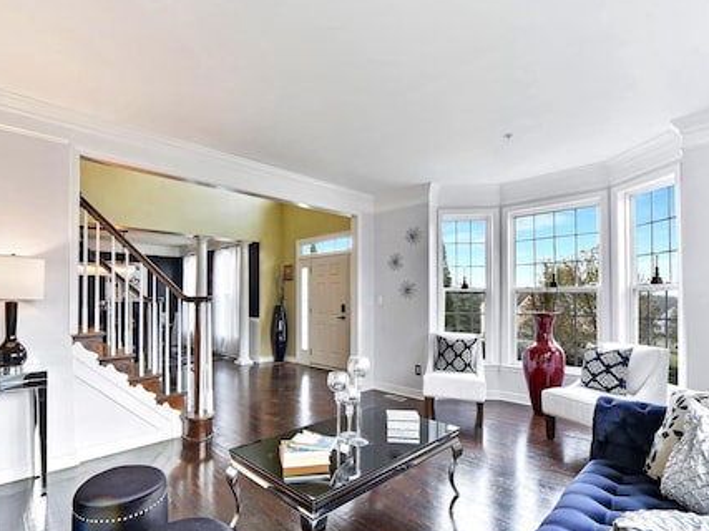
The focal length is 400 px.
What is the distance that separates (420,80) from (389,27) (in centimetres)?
57

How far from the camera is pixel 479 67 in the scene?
2.51 metres

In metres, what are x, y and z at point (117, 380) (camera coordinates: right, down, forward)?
(-1.85, 0.90, 2.82)

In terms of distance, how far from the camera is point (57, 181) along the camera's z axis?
260 centimetres

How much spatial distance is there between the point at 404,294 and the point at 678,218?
8.44ft

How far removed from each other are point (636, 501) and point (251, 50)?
271 cm

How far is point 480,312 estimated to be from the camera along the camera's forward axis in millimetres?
5011

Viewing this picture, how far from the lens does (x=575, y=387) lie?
3.73 meters

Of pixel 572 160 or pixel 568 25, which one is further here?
pixel 572 160

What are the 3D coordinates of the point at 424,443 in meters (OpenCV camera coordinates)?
(0.36, 0.98, 2.20)

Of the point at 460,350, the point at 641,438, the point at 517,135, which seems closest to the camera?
the point at 641,438

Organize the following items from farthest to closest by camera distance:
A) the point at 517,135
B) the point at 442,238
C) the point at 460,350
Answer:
the point at 442,238 → the point at 460,350 → the point at 517,135

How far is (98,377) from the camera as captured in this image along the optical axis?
107 inches

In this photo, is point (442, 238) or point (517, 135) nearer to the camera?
point (517, 135)

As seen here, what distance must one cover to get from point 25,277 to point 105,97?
128cm

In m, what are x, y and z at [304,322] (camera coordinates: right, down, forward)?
(-0.96, 1.05, 7.10)

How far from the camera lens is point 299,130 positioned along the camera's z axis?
3234mm

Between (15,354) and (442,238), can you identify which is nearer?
(15,354)

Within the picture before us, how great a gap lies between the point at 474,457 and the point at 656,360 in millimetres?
1643

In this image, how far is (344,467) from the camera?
6.06 ft

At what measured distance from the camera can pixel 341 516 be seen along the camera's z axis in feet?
7.13

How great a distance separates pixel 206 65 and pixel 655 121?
329 centimetres

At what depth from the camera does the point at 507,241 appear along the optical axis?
5001 millimetres
